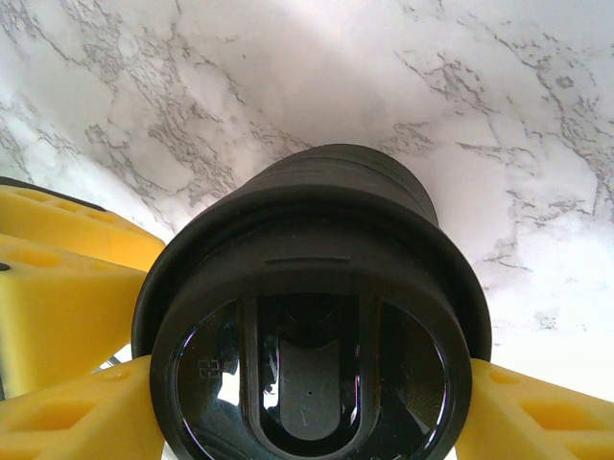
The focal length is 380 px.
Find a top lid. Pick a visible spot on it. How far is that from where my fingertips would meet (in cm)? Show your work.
Where the fingertips would meet: at (309, 378), depth: about 9.3 cm
Top lid: at (312, 383), depth: about 7.8 cm
Forward = object depth - fingertip depth = 7.8 - 9.3 = -1.5 cm
Right of the fingertips: about 0.1 cm
Down from the fingertips: about -0.5 cm
Total distance = sqrt(forward^2 + right^2 + down^2) = sqrt((-1.5)^2 + 0.1^2 + (-0.5)^2) = 1.6 cm
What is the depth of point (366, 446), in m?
0.08
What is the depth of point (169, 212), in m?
0.21
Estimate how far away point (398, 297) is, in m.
0.07
